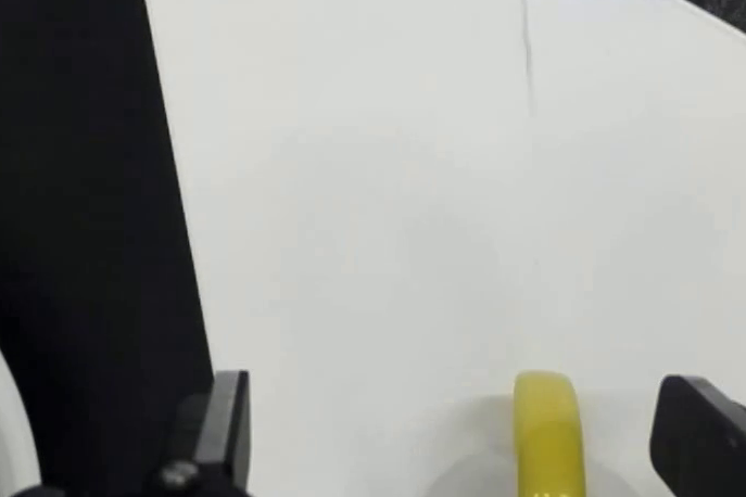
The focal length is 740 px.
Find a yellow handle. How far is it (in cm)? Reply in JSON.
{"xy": [544, 393], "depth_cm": 20.2}
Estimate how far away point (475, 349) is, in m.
0.25
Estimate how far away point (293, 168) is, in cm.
25.1
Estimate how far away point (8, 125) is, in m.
0.27
